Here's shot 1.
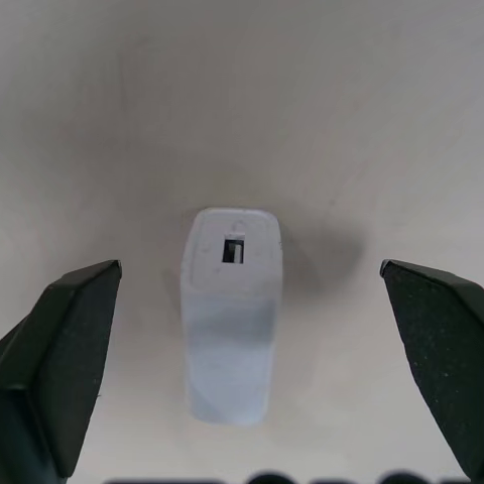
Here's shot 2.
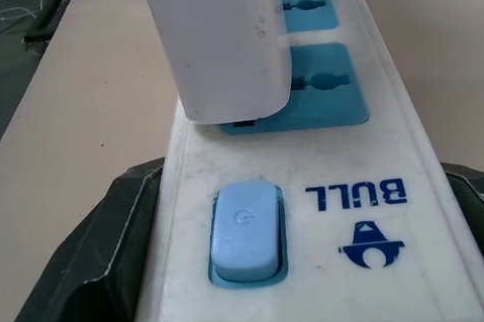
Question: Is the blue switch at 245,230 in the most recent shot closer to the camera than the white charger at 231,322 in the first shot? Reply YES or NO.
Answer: YES.

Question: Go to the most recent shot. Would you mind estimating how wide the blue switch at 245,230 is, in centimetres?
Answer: 1.3 centimeters.

